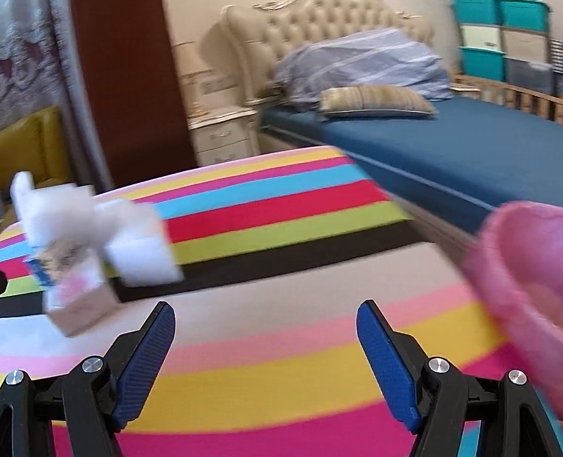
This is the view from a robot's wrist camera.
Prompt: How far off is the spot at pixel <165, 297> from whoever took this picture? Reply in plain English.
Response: Approximately 0.246 m.

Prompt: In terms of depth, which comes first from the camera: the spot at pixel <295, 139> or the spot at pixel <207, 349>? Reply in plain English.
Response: The spot at pixel <207, 349> is closer.

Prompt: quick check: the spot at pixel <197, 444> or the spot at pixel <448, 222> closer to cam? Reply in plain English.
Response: Looks like the spot at pixel <197, 444>.

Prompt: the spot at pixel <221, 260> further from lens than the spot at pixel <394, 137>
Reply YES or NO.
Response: NO

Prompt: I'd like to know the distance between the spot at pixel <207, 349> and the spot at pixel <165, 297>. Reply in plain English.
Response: Estimated: 0.077 m.

